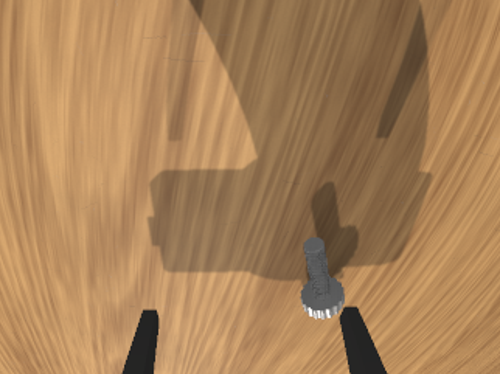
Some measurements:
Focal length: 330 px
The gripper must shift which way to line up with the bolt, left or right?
Right
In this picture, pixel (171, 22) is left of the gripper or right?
Left
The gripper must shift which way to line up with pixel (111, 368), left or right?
Left
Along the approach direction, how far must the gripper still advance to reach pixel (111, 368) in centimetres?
3.5 cm
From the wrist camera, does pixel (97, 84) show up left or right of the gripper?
Left
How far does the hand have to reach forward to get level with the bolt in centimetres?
2.4 cm
